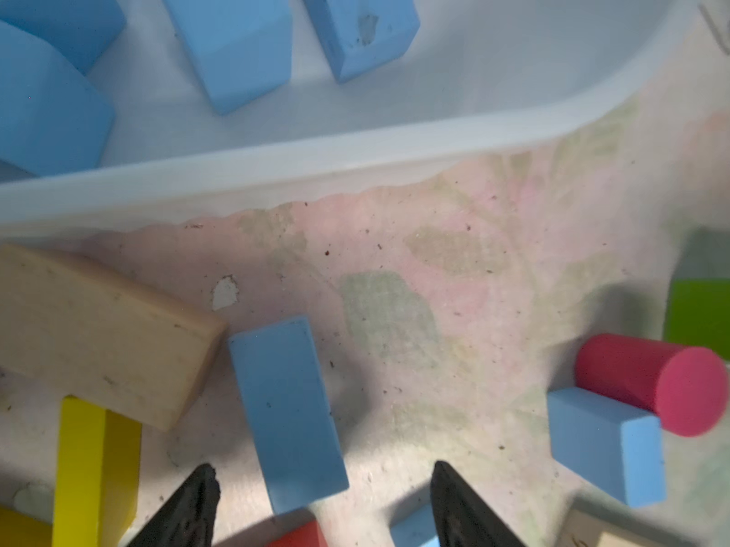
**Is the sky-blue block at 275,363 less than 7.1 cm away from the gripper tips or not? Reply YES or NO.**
YES

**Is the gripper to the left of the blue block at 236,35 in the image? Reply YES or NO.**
NO

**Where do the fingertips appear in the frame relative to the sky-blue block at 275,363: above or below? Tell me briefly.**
In the frame, the fingertips are below the sky-blue block at 275,363.

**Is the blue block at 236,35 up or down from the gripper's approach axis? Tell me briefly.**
Go up.

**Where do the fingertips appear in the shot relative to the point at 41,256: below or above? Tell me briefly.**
The fingertips appear below the point at 41,256 in the shot.

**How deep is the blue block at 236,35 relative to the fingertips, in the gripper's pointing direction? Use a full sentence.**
The approach depth from the fingertips to the blue block at 236,35 is about 1.6 in.

